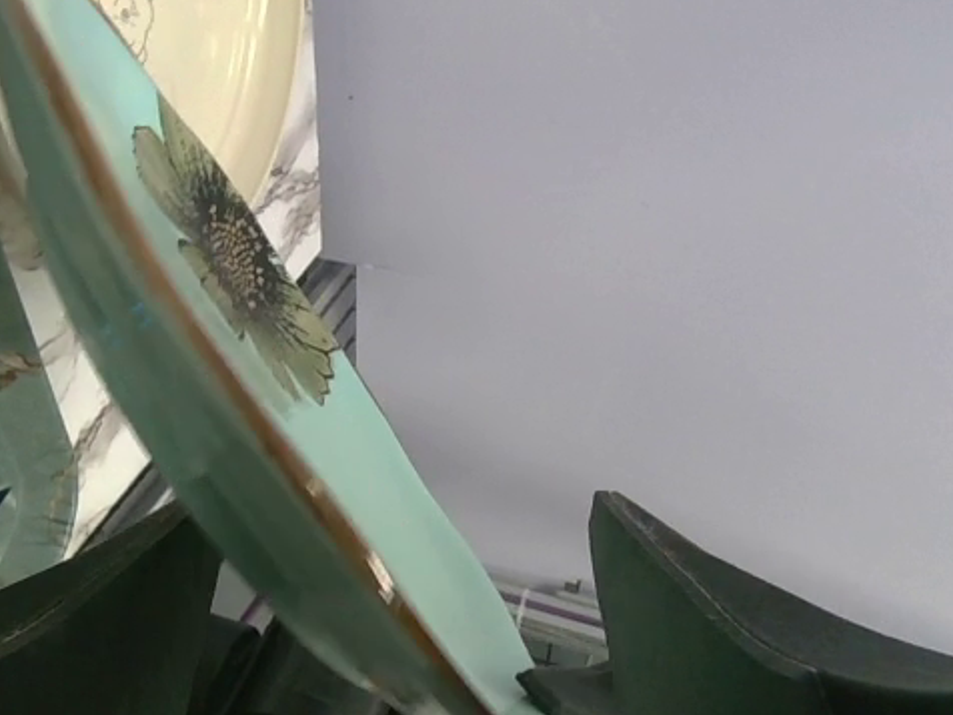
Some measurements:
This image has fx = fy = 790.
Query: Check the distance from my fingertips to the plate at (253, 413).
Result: About 63 mm
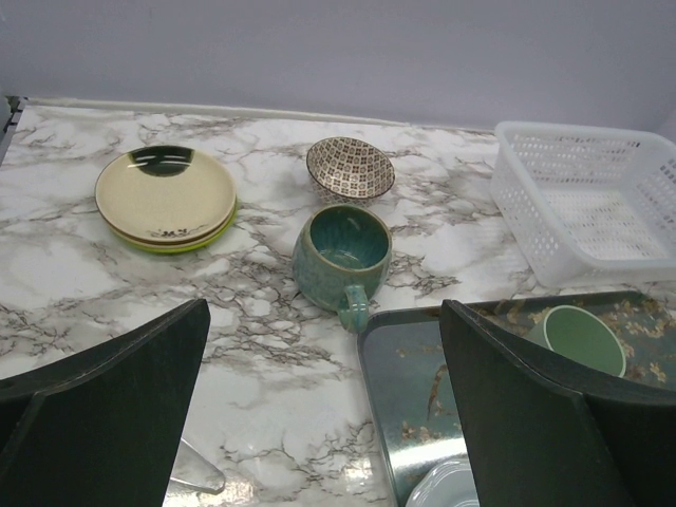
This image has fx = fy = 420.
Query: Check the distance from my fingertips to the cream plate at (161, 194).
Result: About 411 mm
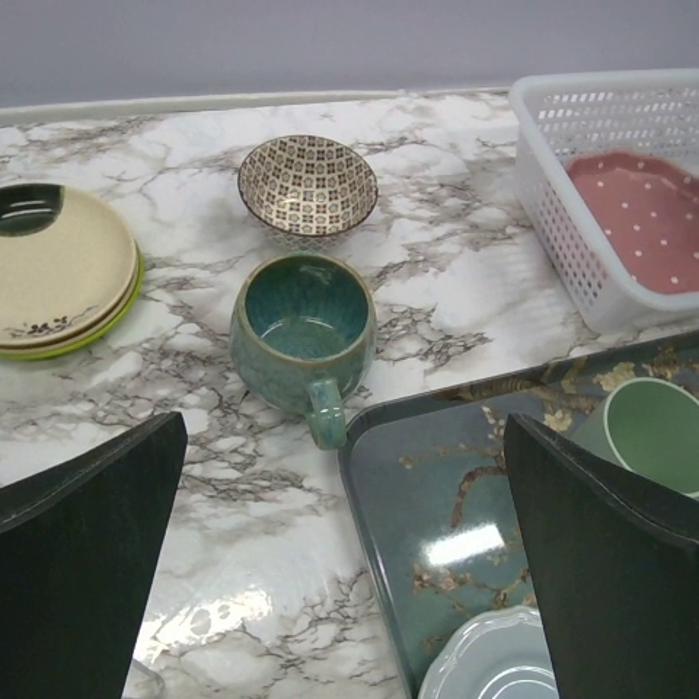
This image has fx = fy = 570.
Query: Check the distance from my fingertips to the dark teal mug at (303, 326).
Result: About 315 mm
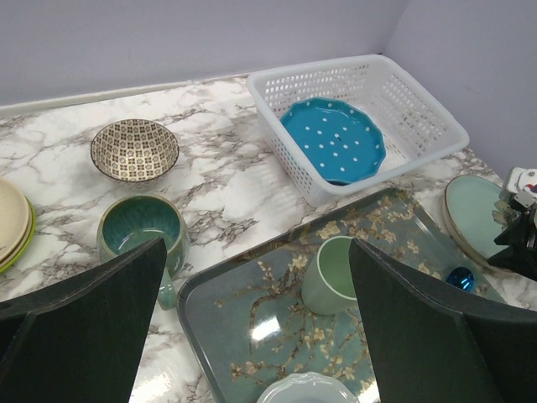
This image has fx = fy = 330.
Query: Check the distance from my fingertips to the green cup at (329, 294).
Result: About 239 mm
